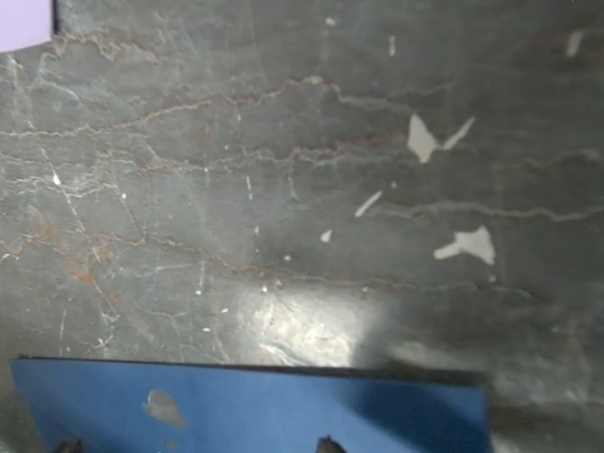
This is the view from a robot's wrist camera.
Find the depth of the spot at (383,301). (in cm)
10.3
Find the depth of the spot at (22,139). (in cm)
13.1
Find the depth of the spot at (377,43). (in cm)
9.0
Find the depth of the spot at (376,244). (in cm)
10.1
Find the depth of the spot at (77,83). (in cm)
11.5
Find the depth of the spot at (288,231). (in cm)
10.6
